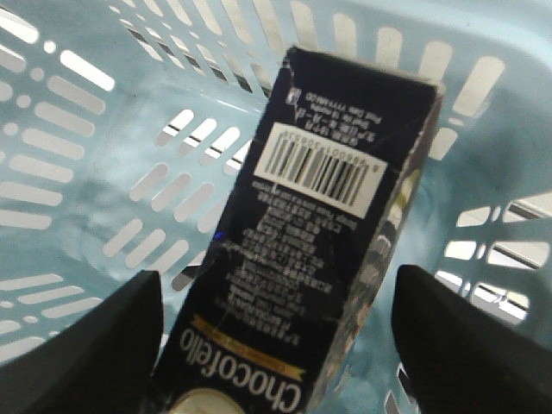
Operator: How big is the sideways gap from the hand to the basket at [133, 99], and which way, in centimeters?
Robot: Left 9.8 cm.
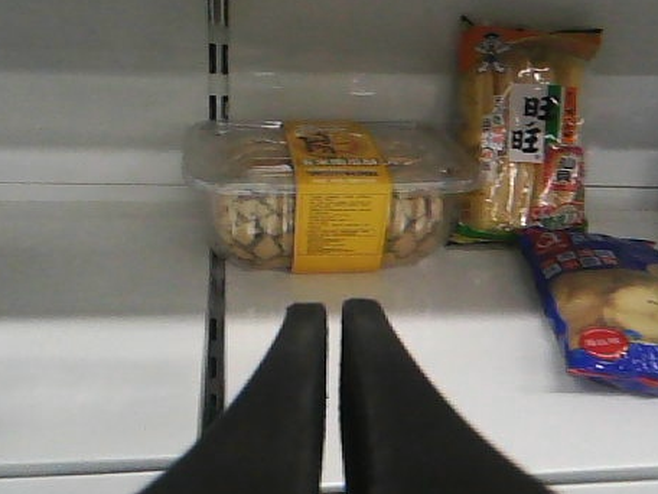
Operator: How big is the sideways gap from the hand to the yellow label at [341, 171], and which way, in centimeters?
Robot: Right 1.3 cm.
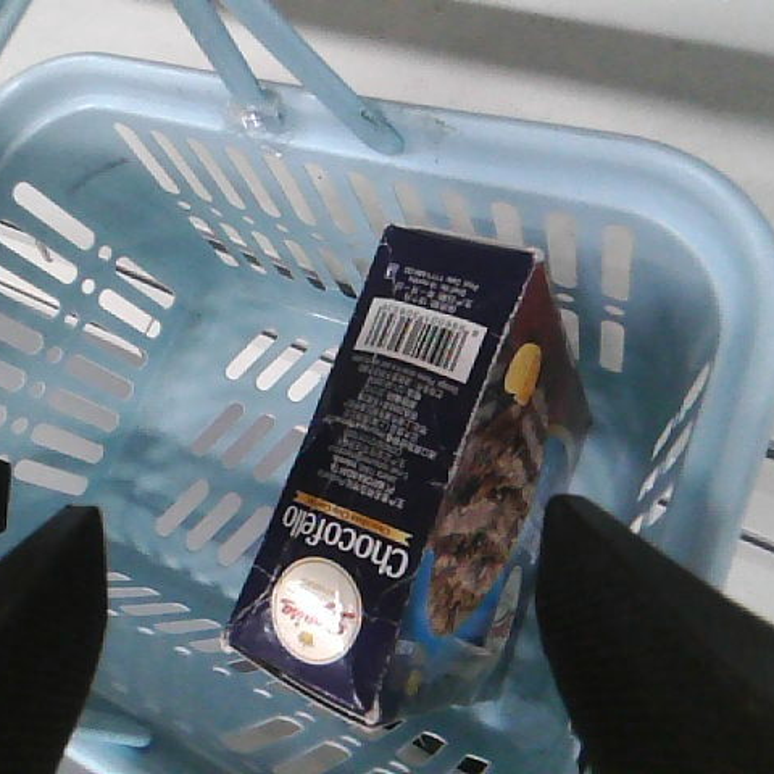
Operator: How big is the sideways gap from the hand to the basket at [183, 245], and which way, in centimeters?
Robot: Left 6.1 cm.
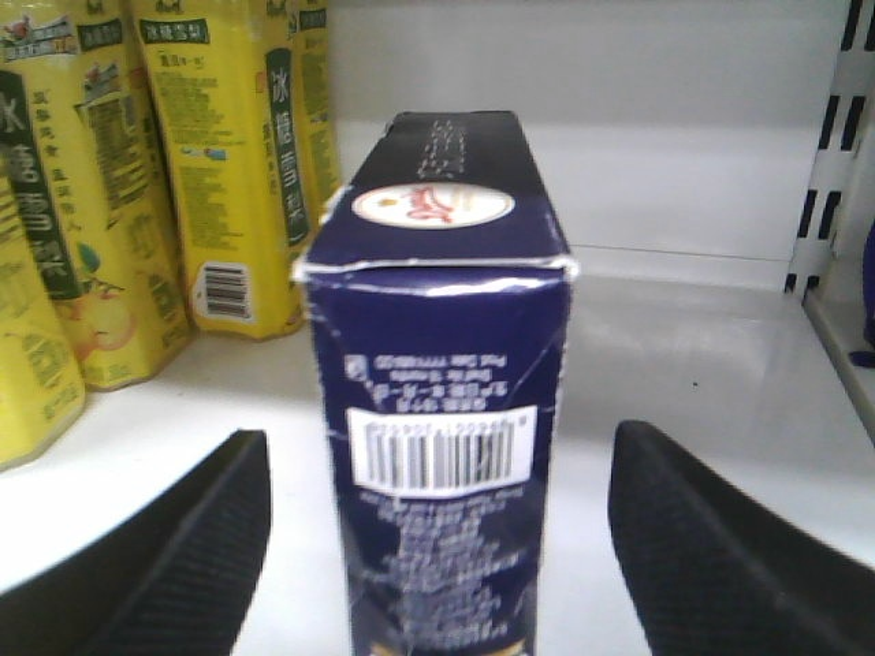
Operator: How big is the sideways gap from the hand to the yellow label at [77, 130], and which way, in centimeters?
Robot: Left 13.5 cm.
